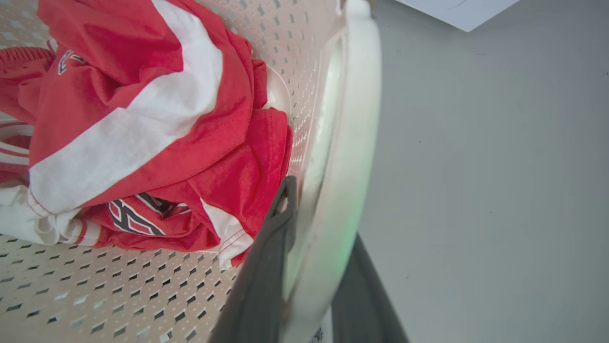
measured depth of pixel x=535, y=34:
395mm
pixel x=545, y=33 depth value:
397mm
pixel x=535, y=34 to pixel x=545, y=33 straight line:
24mm
